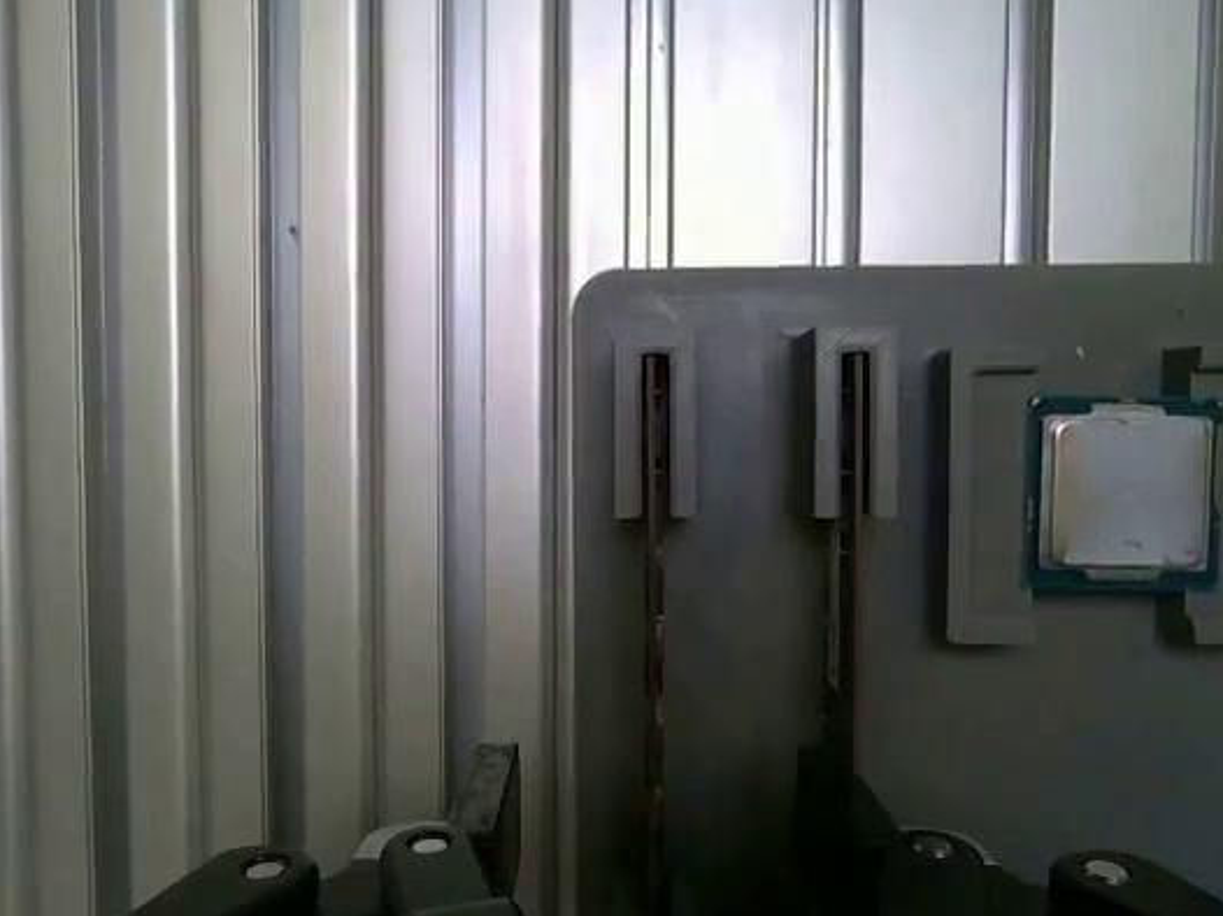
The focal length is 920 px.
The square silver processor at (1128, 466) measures 3 centimeters across.
